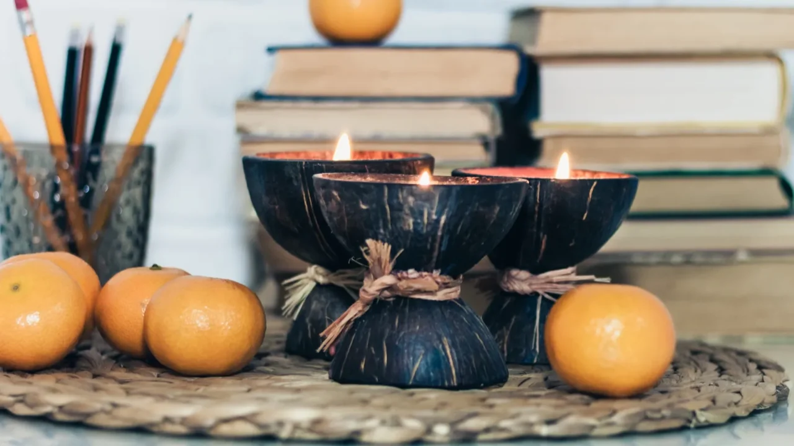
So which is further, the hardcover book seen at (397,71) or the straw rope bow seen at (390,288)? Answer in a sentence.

The hardcover book is more distant.

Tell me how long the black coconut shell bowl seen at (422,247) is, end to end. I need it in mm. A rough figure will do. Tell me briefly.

Best guess, 111 millimetres.

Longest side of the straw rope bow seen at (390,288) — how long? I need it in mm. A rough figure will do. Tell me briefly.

Approximately 81 millimetres.

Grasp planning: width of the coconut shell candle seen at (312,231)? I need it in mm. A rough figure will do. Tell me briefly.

Around 102 millimetres, I'd say.

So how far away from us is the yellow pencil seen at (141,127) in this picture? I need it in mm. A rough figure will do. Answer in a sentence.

It's 1023 millimetres away.

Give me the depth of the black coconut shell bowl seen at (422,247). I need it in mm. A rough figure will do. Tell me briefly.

Somewhere near 786 millimetres.

